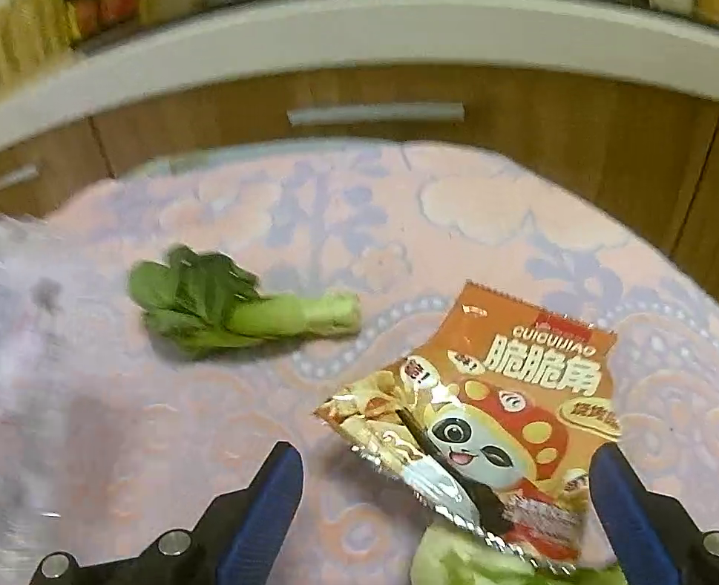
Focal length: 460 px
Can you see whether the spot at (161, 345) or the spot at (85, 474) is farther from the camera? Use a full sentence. As for the spot at (161, 345) and the spot at (85, 474), the farther away is the spot at (161, 345).
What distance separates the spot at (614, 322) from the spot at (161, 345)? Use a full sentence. The distance separating the spot at (614, 322) and the spot at (161, 345) is roughly 8.4 inches.
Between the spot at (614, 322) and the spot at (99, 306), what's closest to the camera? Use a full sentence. Of the spot at (614, 322) and the spot at (99, 306), nearest the camera position is the spot at (614, 322).
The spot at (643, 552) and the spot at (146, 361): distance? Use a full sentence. The Euclidean distance from the spot at (643, 552) to the spot at (146, 361) measures 8.3 inches.
